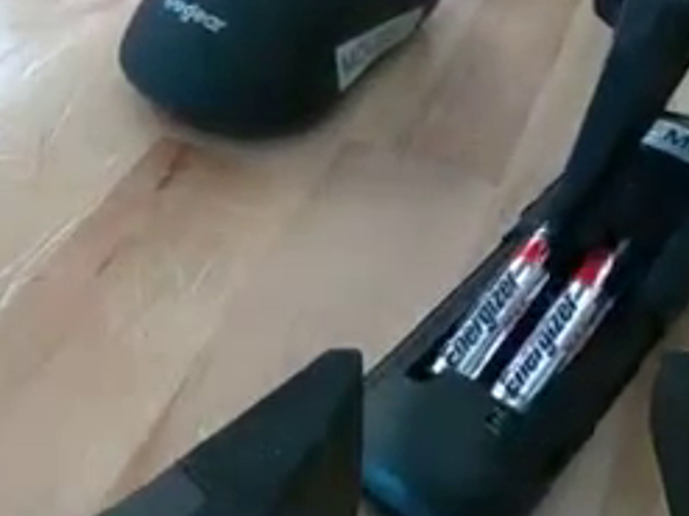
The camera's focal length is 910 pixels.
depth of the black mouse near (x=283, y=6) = 9 inches
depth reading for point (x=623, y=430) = 7 inches
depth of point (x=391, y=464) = 7 inches
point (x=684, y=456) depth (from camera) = 4 inches
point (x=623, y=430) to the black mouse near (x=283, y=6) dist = 5 inches
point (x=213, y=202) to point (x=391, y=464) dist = 4 inches
